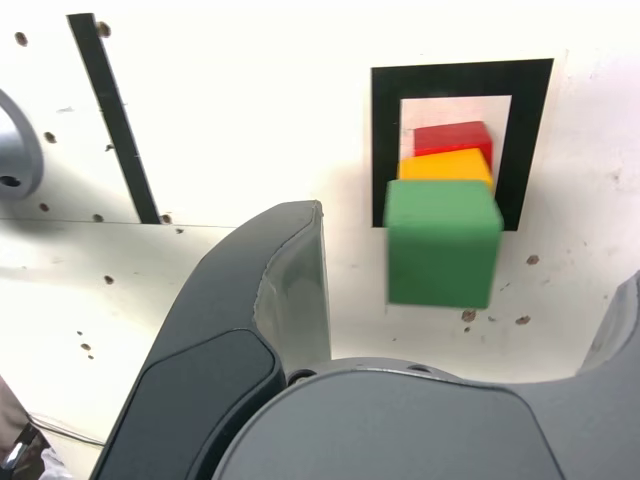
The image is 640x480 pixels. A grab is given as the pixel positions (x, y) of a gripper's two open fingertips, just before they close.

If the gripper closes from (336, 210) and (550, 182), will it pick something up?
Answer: Yes

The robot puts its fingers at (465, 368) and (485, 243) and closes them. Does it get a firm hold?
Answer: No

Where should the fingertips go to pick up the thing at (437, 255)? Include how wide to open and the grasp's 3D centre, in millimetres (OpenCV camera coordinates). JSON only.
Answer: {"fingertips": [[359, 234], [524, 209]], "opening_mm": 68, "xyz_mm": [51, -8, 166]}

